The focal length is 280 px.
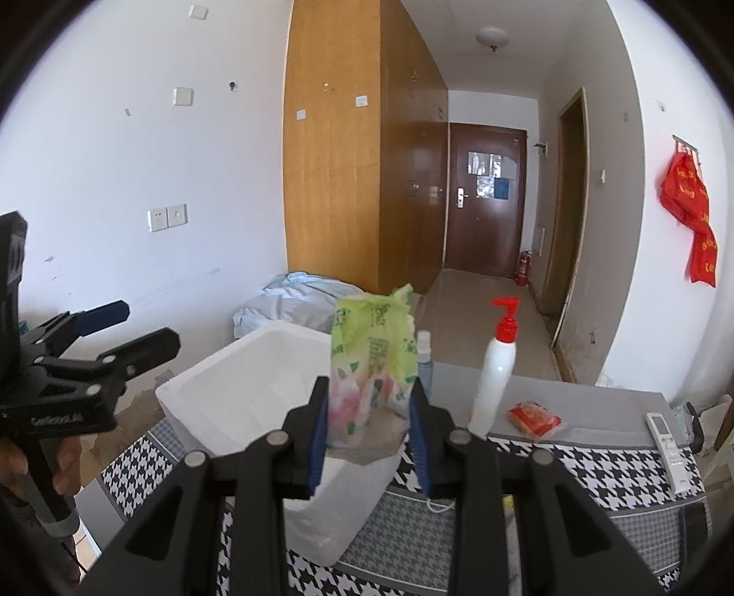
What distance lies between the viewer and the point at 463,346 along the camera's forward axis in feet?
6.496

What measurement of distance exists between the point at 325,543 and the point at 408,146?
74.83 inches

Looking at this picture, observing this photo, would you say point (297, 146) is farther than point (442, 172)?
No

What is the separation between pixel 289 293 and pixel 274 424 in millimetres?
1225

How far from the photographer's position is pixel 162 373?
948 mm

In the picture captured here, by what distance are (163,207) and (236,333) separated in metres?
0.689

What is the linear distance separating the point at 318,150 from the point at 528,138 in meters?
3.003

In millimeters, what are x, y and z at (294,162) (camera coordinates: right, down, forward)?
(-409, -837, 1373)

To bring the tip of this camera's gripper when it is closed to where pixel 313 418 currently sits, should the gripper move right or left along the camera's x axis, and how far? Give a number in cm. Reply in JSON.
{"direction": "left", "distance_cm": 1.9}

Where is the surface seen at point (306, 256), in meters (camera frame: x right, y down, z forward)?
(-0.357, -0.324, 1.594)

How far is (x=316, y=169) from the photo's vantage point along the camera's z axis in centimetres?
135.0

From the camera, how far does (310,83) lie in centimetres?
113.9

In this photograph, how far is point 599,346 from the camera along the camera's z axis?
3.641 feet

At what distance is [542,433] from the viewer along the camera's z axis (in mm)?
317

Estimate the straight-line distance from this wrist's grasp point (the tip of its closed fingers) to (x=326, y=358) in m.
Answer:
0.165

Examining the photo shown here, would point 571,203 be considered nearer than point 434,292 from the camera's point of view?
Yes

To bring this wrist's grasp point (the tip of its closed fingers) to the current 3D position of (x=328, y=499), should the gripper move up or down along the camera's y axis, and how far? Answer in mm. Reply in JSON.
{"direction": "down", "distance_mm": 78}

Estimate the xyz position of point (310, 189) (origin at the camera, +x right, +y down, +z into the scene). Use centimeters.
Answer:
(-30.9, -67.0, 140.9)

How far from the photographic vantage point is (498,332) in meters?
0.312

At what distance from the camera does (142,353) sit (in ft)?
0.362

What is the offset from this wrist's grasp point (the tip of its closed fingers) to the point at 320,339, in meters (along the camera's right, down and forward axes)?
(-0.050, -0.008, 0.163)

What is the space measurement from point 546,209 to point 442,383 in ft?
9.746

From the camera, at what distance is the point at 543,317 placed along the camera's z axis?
2405mm

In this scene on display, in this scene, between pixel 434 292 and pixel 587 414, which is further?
pixel 434 292

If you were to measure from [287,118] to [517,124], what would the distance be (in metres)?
3.030

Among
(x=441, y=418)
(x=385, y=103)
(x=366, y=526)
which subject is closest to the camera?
(x=441, y=418)

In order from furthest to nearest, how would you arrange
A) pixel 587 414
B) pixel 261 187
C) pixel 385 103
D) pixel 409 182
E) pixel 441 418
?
pixel 409 182
pixel 261 187
pixel 385 103
pixel 587 414
pixel 441 418
